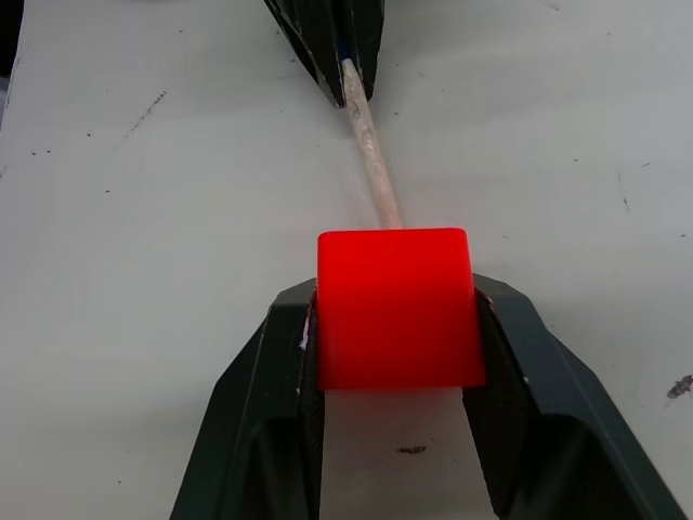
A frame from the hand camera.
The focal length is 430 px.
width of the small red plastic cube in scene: 1.1 in
